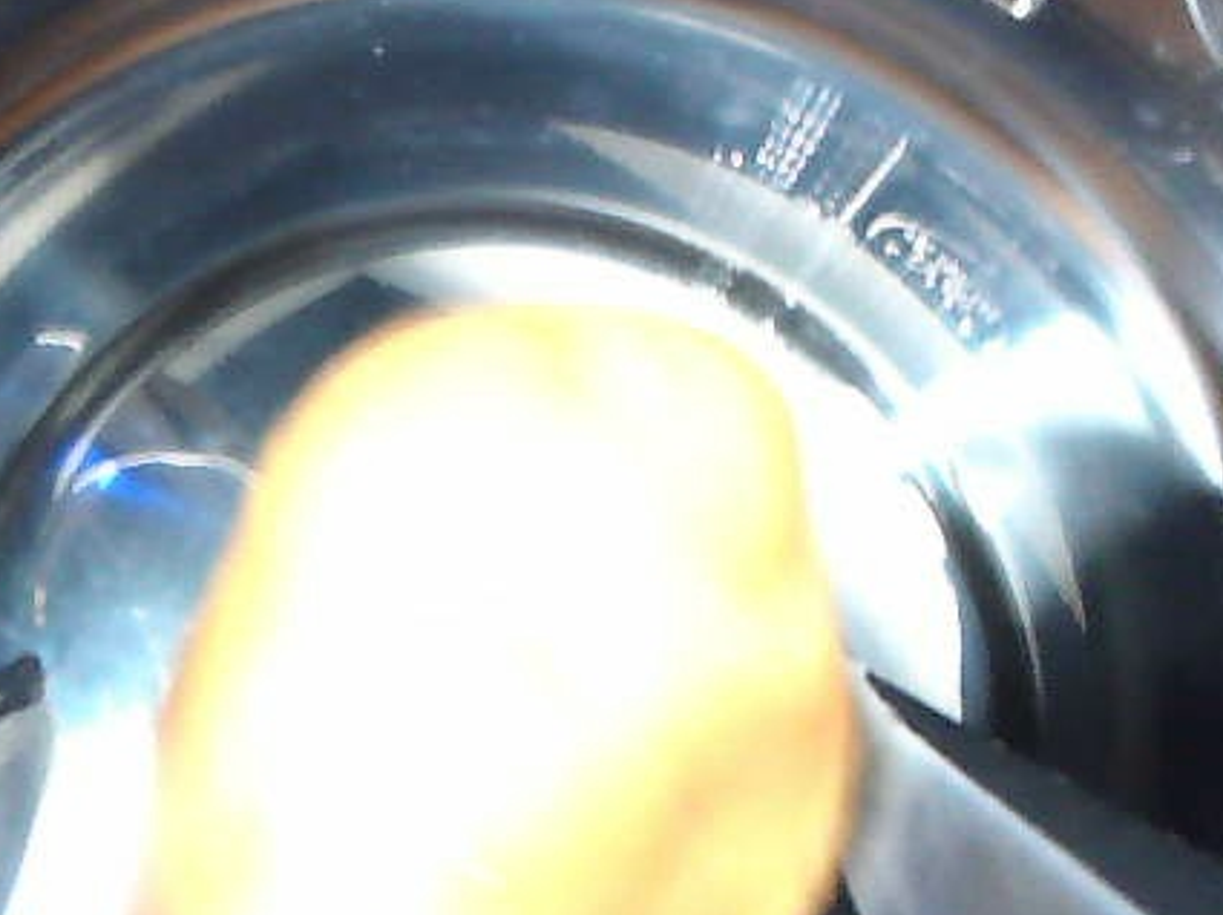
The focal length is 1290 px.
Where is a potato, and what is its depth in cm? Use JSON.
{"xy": [502, 735], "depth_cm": 9.4}
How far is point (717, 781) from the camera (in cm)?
9.8
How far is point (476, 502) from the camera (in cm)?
9.8
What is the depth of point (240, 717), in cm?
9.8
